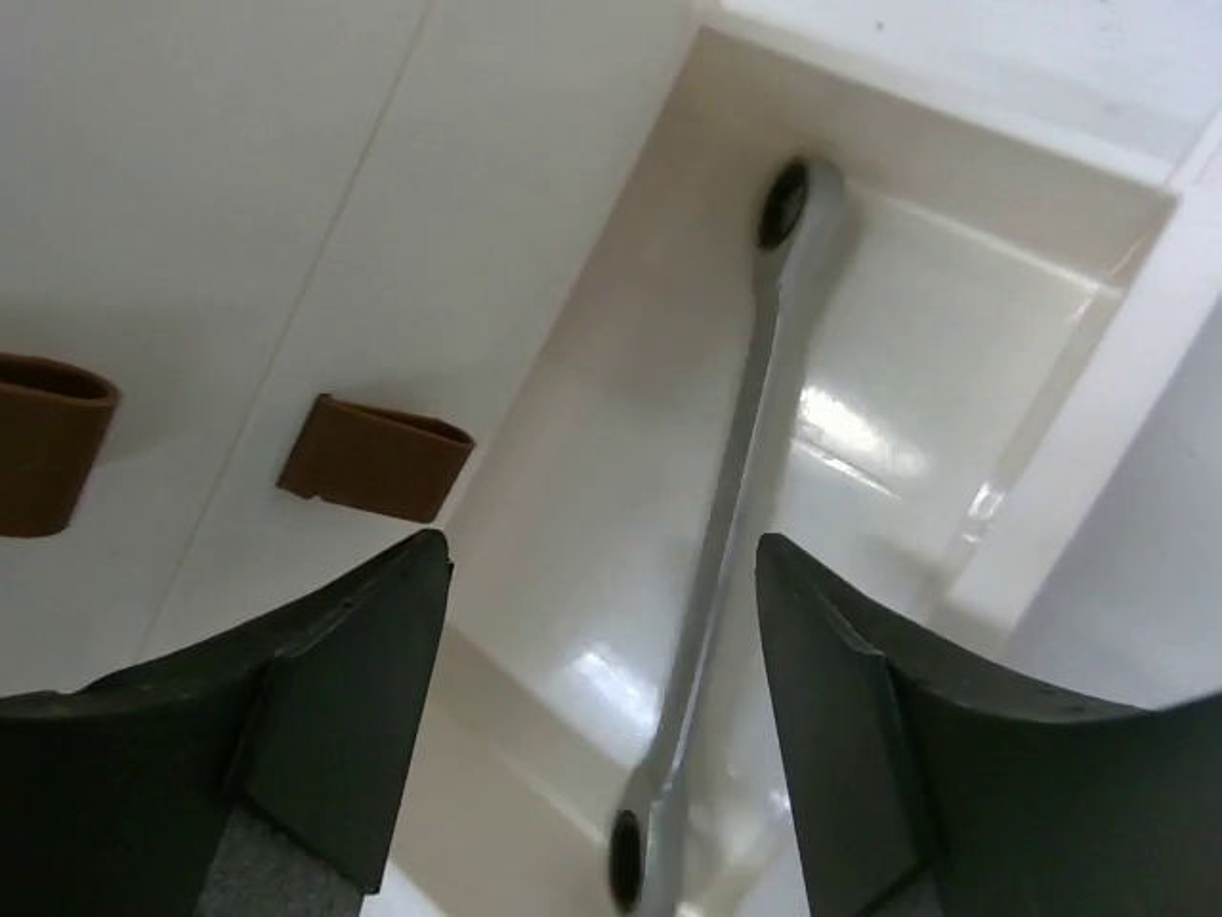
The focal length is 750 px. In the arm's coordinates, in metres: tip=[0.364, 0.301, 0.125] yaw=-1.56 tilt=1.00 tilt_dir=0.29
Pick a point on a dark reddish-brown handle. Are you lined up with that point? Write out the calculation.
Dark reddish-brown handle: at (375, 459)
Where the gripper would land if it went straight down: (741, 534)
Gap right in the image: about -0.041 m
Gap up in the image: about 0.017 m
Image right, in the arm's axes = (cos(yaw), sin(yaw)) = (cos(-1.56), sin(-1.56)) = (0.011, -1.000)
Image up, in the arm's axes = (-sin(yaw), cos(yaw)) = (1.000, 0.011)
Move = gap right * image right + gap up * image up = -0.041 * (0.011, -1.000) + 0.017 * (1.000, 0.011) = (0.017, 0.041) m
Target = tip + move = (0.364, 0.301) + (0.017, 0.041) = (0.381, 0.342) m
Length of the move = sqrt(0.017^2 + 0.041^2) = 0.044 m
Lined up (within 0.02 m)? 0.044 >= 0.02, so no
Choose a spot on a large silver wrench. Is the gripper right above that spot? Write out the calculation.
Large silver wrench: at (804, 209)
Where the gripper would land if it went straight down: (741, 534)
Gap right in the image: about 0.025 m
Gap up in the image: about 0.098 m
Image right, in the arm's axes = (cos(yaw), sin(yaw)) = (cos(-1.56), sin(-1.56)) = (0.011, -1.000)
Image up, in the arm's axes = (-sin(yaw), cos(yaw)) = (1.000, 0.011)
Move = gap right * image right + gap up * image up = 0.025 * (0.011, -1.000) + 0.098 * (1.000, 0.011) = (0.098, -0.024) m
Target = tip + move = (0.364, 0.301) + (0.098, -0.024) = (0.462, 0.277) m
Length of the move = sqrt(0.098^2 + (-0.024)^2) = 0.101 m
Lined up (within 0.02 m)? 0.101 >= 0.02, so no
